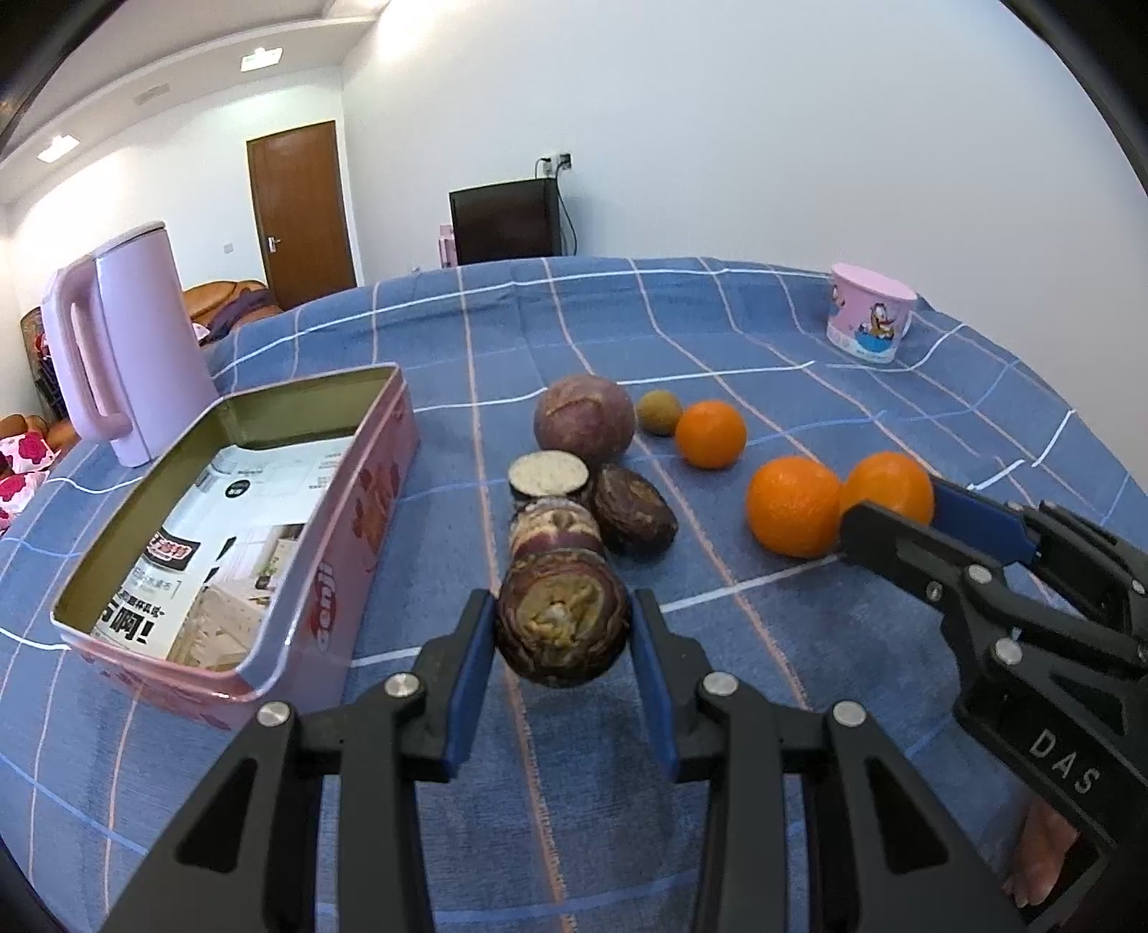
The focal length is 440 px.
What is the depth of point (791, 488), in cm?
15.4
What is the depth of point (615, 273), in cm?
40.1
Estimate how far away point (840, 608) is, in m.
0.143
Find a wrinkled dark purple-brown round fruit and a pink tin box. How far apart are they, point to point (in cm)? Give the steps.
Wrinkled dark purple-brown round fruit: pixel (564, 607), depth ≈ 10.3 cm
Pink tin box: pixel (296, 659), depth ≈ 10.4 cm
Difference across the image ≈ 8.0 cm
Depth difference = 10.4 − 10.3 = 0.1 cm
Total distance = √(difference across the image² + depth difference²) = √(8.0² + 0.1²) = 8.0 cm
